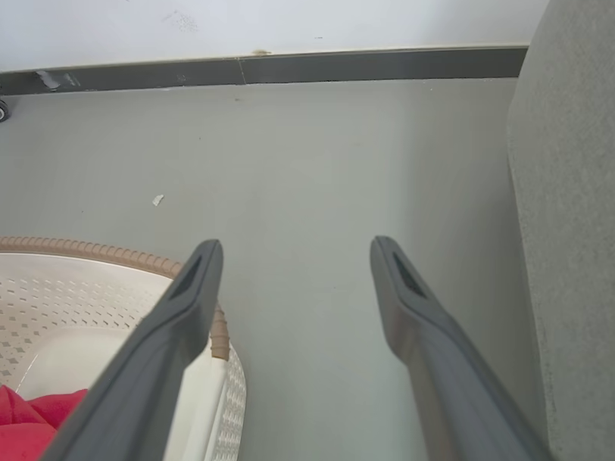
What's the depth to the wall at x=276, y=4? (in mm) 488 millimetres
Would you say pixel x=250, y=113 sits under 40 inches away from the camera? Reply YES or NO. YES
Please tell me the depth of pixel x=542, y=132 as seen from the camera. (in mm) 251 millimetres
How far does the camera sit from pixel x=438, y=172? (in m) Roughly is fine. 0.47 metres
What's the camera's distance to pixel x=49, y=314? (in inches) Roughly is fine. 14 inches
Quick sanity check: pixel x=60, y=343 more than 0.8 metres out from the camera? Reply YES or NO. NO
